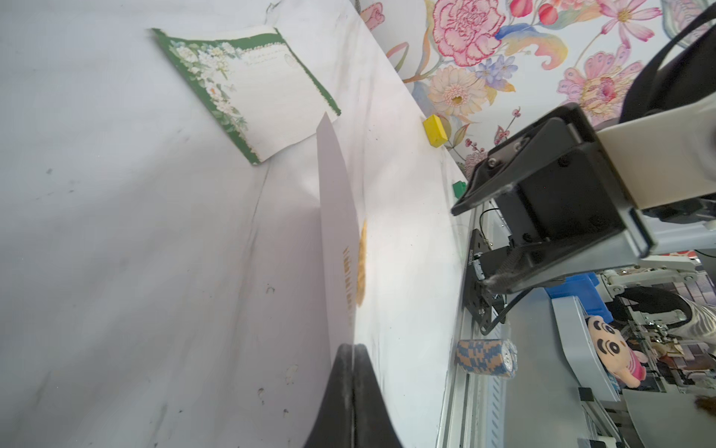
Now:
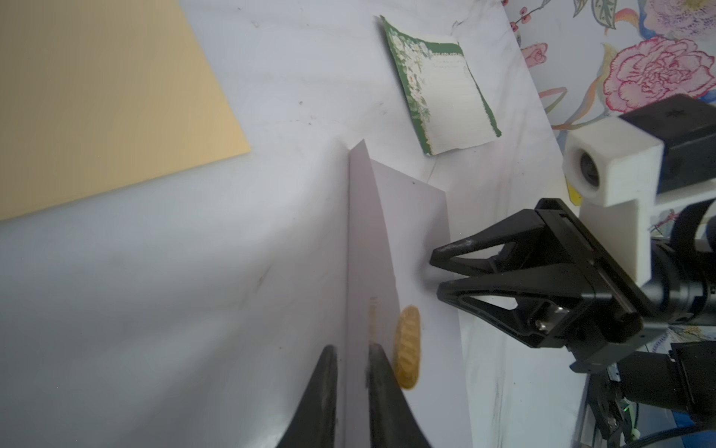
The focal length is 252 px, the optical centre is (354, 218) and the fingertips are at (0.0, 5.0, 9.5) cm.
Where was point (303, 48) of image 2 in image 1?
[37, 102]
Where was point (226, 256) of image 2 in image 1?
out of view
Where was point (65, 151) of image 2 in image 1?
out of view
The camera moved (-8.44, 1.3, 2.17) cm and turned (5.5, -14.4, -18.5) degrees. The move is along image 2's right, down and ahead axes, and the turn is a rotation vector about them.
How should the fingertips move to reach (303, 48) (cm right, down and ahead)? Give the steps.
In image 1: (37, 102)
Lens distortion: small
With the camera's turn undone = (37, 102) rotated by (-5.5, 14.4, 18.5) degrees = (205, 88)
Parallax in x = 205 − 303 = -98 px
Pixels from centre = 205 − 354 = -149 px
Depth = (focal length × move right − pixels from centre × move ahead) / parallax = (252 × (-8.44) − (-149) × 2.17) / (-98) = (-2126.88 − (-323.33)) / (-98) = -1803.55 / (-98) = 18.4 cm
Right of the camera ≈ -3.8 cm
Down from the camera ≈ -11.6 cm
From the fingertips = (right, down, depth) − fingertips = (-3.8, -11.6, 18.4) − (0.0, 5.0, 9.5) = (-3.8, -16.6, 8.9) cm
Between the fingers? no
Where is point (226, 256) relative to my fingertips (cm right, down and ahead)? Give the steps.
In image 1: out of view, so can't triangulate
Depth ≈ 11.6 cm
Right of the camera = (x − centre x) × depth / focal length = (226 − 354) × 11.6 / 252 = -5.9 cm
Down from the camera = (y − centre y) × depth / focal length = (256 − 218) × 11.6 / 252 = 1.7 cm
From the fingertips = (right, down, depth) − fingertips = (-5.9, 1.7, 11.6) − (0.0, 5.0, 9.5) = (-5.9, -3.3, 2.1) cm
Between the fingers? no
